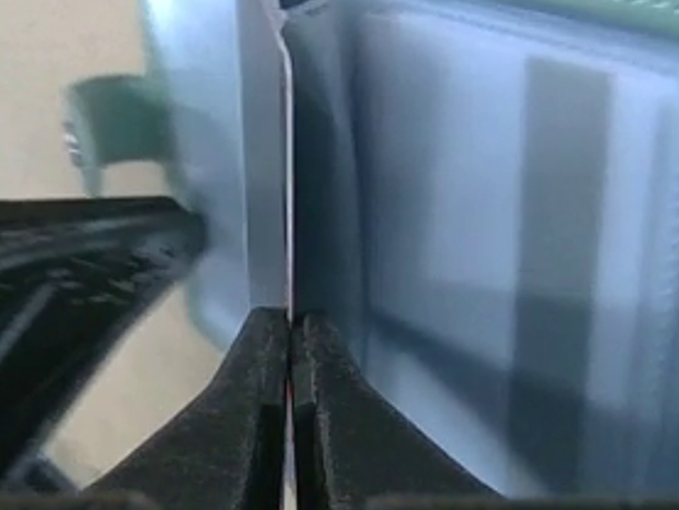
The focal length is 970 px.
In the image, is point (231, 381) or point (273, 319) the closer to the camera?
point (231, 381)

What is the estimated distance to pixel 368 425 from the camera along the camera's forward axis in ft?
0.318

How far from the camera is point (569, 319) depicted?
0.132m

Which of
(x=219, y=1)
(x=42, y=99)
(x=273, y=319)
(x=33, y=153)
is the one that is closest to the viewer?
(x=273, y=319)

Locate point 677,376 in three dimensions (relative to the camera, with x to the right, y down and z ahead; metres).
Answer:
(0.041, 0.015, 0.120)

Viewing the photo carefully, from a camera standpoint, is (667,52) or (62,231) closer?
(667,52)

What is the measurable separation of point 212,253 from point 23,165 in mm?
131

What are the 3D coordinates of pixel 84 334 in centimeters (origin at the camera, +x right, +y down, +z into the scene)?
(-5.5, 1.7, 20.6)

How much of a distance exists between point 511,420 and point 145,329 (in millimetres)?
155

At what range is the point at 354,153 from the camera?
0.158 metres

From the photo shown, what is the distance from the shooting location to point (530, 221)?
5.18 inches

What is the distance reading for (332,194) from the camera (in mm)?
157

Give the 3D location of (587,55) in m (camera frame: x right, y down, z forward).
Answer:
(0.030, -0.024, 0.116)

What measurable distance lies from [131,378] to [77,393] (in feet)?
0.306

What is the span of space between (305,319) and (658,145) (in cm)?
5.3

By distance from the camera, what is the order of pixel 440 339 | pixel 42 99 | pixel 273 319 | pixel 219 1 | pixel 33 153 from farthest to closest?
pixel 33 153 > pixel 42 99 > pixel 219 1 > pixel 440 339 > pixel 273 319

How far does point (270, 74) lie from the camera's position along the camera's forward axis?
6.17 inches

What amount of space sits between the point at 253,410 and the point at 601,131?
54 mm

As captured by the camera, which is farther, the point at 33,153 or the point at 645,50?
the point at 33,153

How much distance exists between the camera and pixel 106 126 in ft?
0.670

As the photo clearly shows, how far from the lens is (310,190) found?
6.23 inches

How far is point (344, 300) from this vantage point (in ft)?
0.551

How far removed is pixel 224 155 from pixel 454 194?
6.6cm
